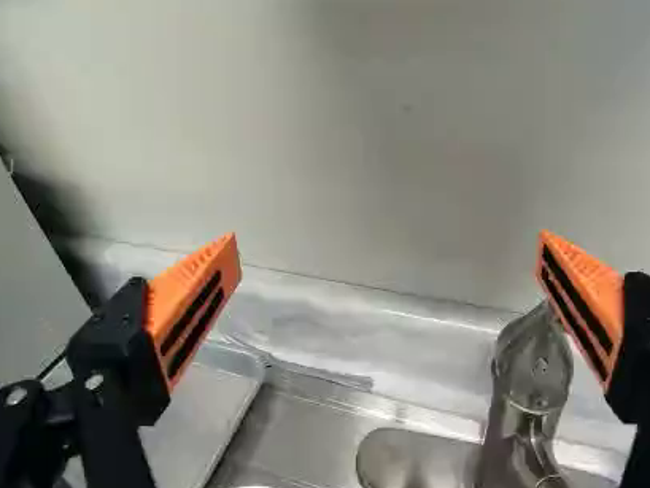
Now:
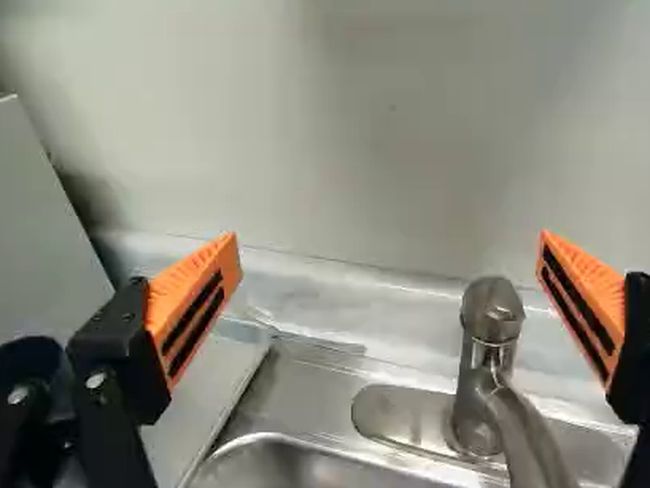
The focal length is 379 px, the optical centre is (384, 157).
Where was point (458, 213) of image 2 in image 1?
[483, 233]
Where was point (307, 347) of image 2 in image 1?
[306, 379]
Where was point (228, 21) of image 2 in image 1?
[205, 2]
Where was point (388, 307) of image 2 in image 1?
[398, 337]
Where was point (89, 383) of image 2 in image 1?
on the gripper
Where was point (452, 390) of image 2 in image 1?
[474, 437]
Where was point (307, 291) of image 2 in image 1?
[305, 316]
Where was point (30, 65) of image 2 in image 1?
out of view
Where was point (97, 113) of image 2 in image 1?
[64, 112]
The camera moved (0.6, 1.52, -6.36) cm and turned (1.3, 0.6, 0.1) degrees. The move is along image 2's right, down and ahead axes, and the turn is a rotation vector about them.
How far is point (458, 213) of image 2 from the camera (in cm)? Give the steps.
In image 1: (483, 233)
Lens distortion: small
Corrected for the turn = (483, 233) rotated by (-1.3, -0.6, -0.1) degrees = (479, 242)
Disparity in y = 242 - 213 = 29 px
Pixels from centre = 242 - 157 = 85 px
Depth = (focal length * move down - pixels from centre * move ahead) / disparity = (379 * 1.52 - 85 * (-6.36)) / 29 = (576.08 - (-540.6)) / 29 = 1116.68 / 29 = 38.5 cm
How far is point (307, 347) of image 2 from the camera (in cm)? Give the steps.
In image 1: (306, 379)
Lens distortion: small
Corrected for the turn = (306, 379) rotated by (-1.3, -0.6, -0.1) degrees = (301, 391)
Disparity in y = 391 - 347 = 44 px
Pixels from centre = 391 - 157 = 234 px
Depth = (focal length * move down - pixels from centre * move ahead) / disparity = (379 * 1.52 - 234 * (-6.36)) / 44 = (576.08 - (-1488.24)) / 44 = 2064.32 / 44 = 46.9 cm
